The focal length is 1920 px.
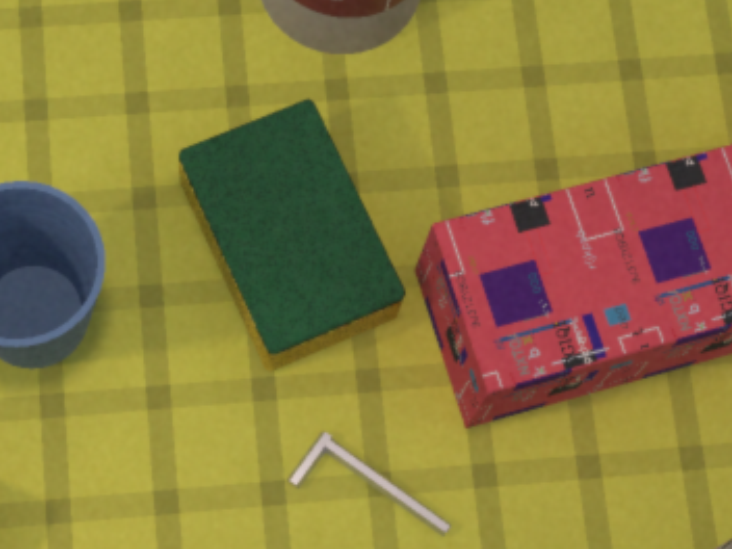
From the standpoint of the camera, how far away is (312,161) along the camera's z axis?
0.812m

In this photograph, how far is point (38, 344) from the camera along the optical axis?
0.738 metres

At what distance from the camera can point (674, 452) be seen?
826 mm

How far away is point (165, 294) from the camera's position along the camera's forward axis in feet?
2.711

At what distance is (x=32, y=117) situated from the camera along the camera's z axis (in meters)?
0.844

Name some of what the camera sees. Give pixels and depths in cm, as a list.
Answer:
- box [681,263]: 78.0 cm

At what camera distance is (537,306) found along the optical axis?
76.9 cm
